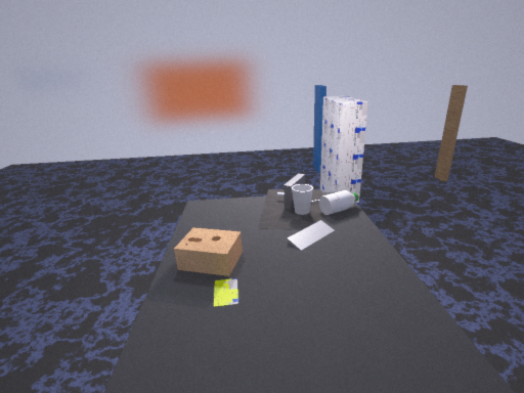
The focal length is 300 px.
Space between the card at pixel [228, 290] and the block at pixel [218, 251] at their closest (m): 0.013
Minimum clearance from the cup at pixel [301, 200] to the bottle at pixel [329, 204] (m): 0.029
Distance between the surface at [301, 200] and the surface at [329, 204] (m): 0.092
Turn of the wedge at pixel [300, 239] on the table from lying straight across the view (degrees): 41
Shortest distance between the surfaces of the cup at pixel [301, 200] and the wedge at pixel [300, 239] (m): 0.084
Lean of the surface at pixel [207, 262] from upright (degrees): 0
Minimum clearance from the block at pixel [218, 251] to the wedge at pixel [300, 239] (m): 0.134
